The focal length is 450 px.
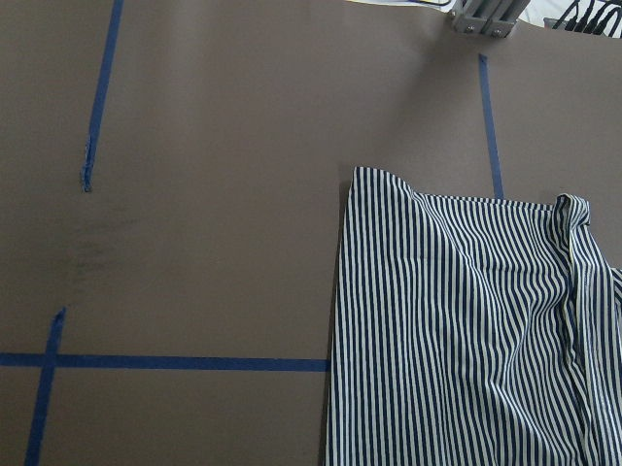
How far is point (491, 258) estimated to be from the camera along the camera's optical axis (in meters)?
0.431

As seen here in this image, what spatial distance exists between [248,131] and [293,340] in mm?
204

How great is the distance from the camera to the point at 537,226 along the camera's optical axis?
0.457 metres

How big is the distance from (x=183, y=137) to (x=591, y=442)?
0.456 meters

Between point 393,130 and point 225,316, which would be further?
point 393,130

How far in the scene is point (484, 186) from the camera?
0.462 meters

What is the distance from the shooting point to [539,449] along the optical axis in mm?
380

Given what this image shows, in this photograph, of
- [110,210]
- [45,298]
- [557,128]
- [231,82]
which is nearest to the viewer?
[45,298]

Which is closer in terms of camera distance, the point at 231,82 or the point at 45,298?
the point at 45,298

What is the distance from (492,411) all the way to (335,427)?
0.449 ft

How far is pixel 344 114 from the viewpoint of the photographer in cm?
46.4

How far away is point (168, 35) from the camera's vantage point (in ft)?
1.518

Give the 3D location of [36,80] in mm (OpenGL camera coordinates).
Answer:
(-260, 147, -426)

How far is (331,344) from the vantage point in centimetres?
38.7

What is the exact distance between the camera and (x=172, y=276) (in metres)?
0.386

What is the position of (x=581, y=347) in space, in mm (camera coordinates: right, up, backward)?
(249, -103, -416)

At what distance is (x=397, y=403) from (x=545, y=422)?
0.135 m

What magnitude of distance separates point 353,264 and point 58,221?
25.9 cm

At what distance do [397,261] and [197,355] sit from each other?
0.193 meters

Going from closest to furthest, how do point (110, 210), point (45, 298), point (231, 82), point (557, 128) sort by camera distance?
point (45, 298), point (110, 210), point (231, 82), point (557, 128)

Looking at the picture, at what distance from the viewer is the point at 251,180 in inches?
16.72

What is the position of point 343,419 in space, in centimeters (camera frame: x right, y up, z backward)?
(2.6, -15.0, -36.7)

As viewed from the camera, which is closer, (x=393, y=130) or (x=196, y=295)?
(x=196, y=295)
